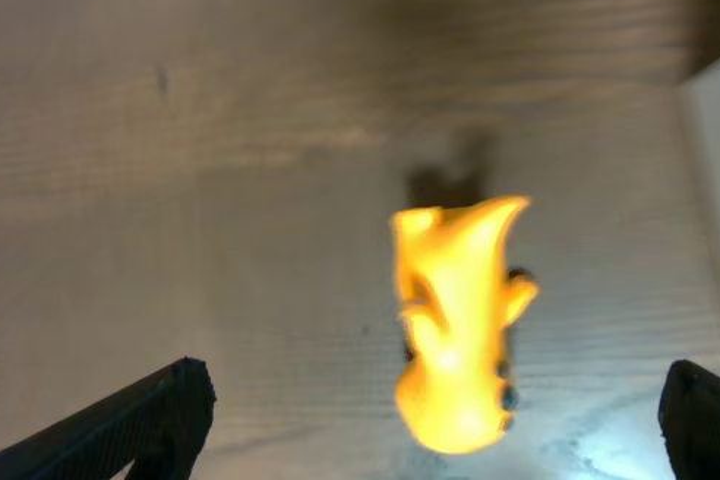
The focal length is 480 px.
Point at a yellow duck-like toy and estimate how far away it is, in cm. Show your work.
Pixel: (463, 302)
Edges: (463, 208), (469, 450)
Size in the image = √((469 - 463)² + (450 - 208)²) = 242 px
Real size ≈ 13.0 cm
Depth = focal length · real size / size in the image = 480 · 13.0 / 242 = 25.8 cm
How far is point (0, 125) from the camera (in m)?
0.346
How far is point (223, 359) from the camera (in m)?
0.327
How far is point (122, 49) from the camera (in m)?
0.333
